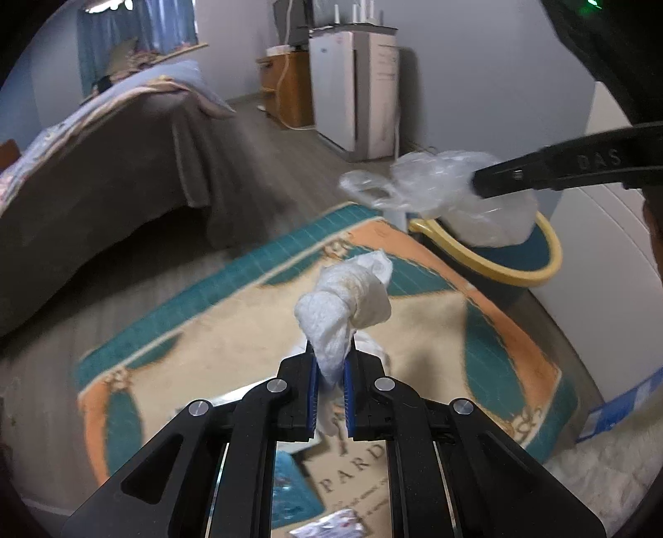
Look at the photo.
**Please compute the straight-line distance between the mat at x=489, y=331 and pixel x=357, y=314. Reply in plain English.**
The distance separating the mat at x=489, y=331 and pixel x=357, y=314 is roughly 0.205 m.

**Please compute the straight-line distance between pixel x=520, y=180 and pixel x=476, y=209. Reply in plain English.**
The distance separating pixel x=520, y=180 and pixel x=476, y=209 is roughly 0.041 m.

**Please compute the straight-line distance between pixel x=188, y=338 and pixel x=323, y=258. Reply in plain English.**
The distance separating pixel x=188, y=338 and pixel x=323, y=258 is roughly 0.188 m.

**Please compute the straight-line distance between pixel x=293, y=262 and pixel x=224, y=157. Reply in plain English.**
The distance separating pixel x=293, y=262 and pixel x=224, y=157 is roughly 0.563 m.

